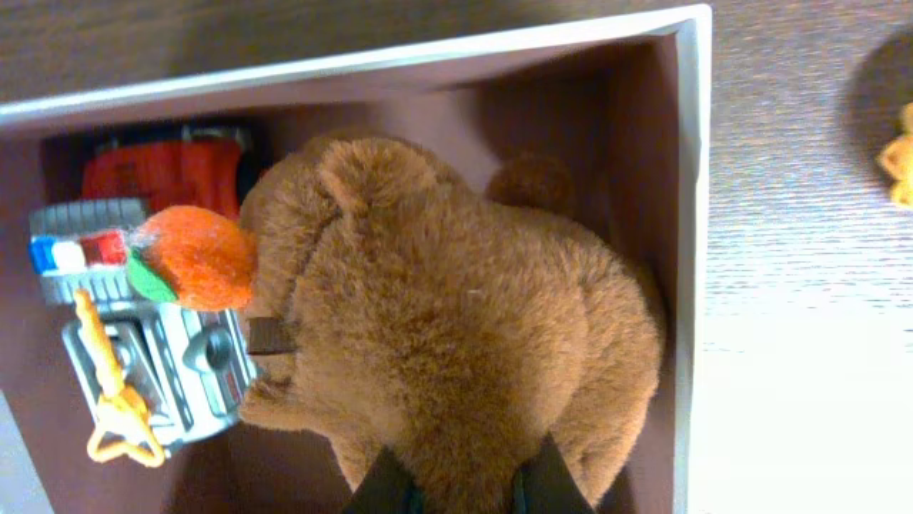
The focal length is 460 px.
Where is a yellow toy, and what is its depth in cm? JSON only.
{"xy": [900, 157], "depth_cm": 15.6}
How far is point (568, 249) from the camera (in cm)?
8.8
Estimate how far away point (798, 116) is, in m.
0.162
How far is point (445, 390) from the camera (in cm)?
7.3
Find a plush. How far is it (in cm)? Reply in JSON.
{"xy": [457, 314], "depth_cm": 7.5}
